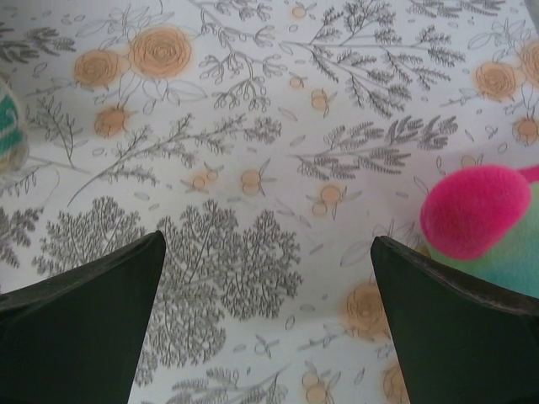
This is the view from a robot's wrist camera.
**Please say distance from gripper finger tip until the pink-and-teal plush toy at [476, 211]. Reply in plain English.**
Distance from the fingertips to the pink-and-teal plush toy at [476, 211]: 0.087 m.

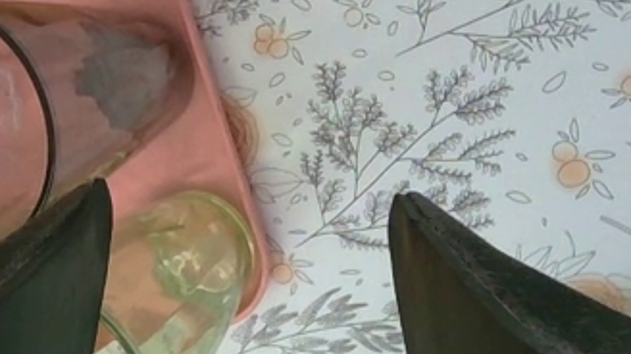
**Please say distance from gripper finger tip until the tray at [191, 37]. Tell me briefly.**
Distance from the fingertips to the tray at [191, 37]: 0.206 m.

